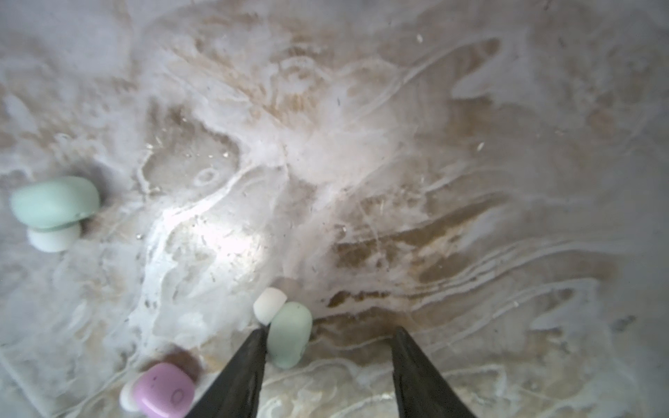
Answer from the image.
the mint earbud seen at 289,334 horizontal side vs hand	Left
